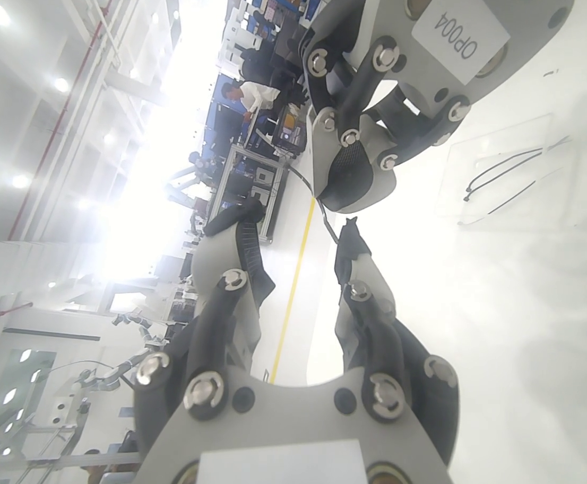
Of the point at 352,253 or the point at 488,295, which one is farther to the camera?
the point at 488,295

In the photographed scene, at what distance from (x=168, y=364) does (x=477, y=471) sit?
0.30 metres

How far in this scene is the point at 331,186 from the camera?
156mm

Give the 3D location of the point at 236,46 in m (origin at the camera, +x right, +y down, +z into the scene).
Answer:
(-0.947, -3.280, 3.843)

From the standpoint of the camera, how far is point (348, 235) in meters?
0.12

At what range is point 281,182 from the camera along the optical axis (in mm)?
3575

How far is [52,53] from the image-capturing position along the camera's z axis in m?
4.34

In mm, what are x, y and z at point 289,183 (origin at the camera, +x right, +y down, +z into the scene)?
(-49, -849, 3326)

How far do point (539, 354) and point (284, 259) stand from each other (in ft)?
8.65

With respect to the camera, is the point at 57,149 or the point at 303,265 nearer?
the point at 303,265

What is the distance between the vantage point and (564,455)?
175 mm

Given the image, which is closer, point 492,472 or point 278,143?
point 492,472

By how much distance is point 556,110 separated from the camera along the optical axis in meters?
0.22

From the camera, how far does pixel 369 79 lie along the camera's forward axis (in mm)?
102

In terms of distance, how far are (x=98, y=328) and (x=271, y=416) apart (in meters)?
6.38

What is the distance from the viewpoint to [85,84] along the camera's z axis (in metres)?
4.94

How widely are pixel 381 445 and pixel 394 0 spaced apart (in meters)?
0.14
